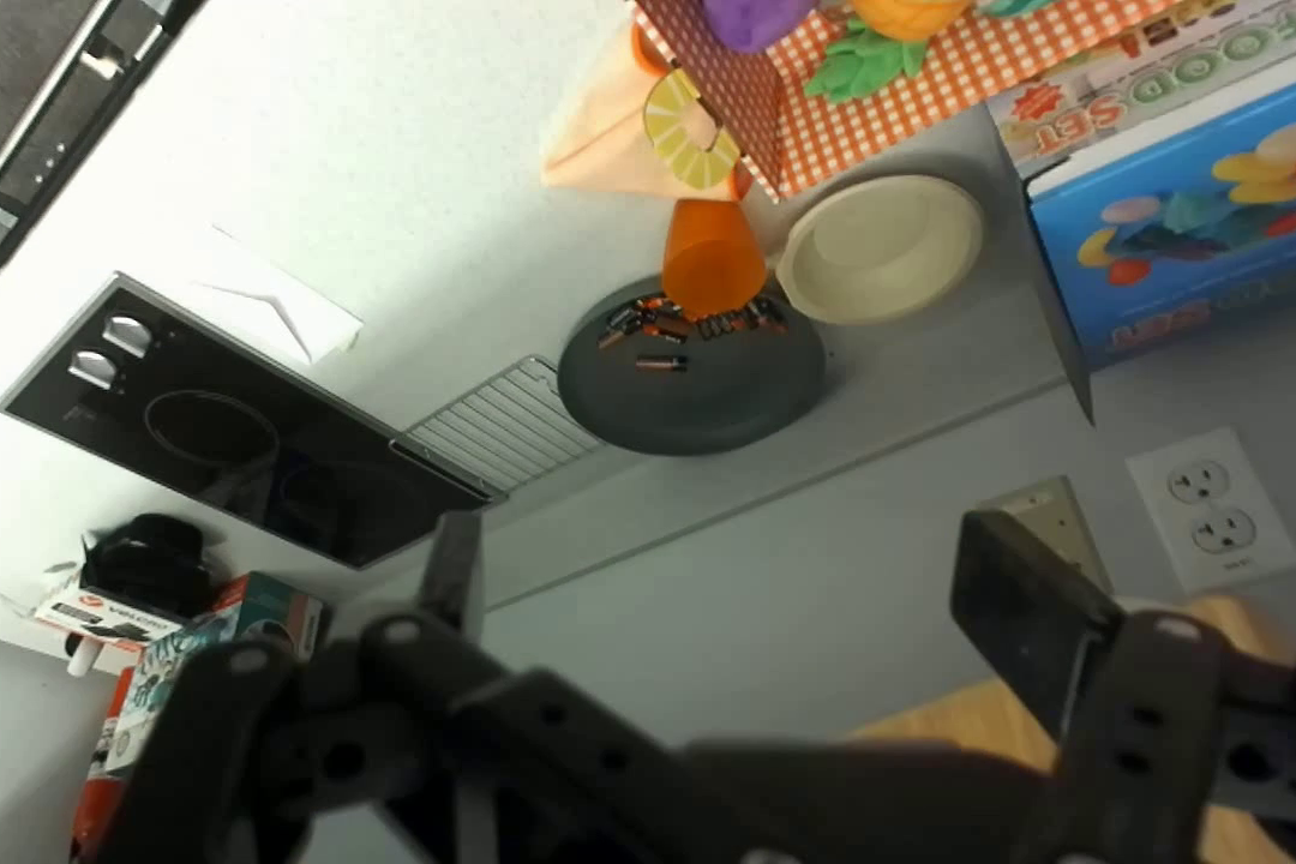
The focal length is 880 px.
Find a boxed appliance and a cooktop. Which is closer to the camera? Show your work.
Boxed appliance: at (264, 610), depth: about 126.1 cm
Cooktop: at (147, 388), depth: about 92.7 cm
Comparison: 92.7 < 126.1
Closer: cooktop
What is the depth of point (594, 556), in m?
1.03
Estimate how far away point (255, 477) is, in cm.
106.6
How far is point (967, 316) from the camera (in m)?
0.80
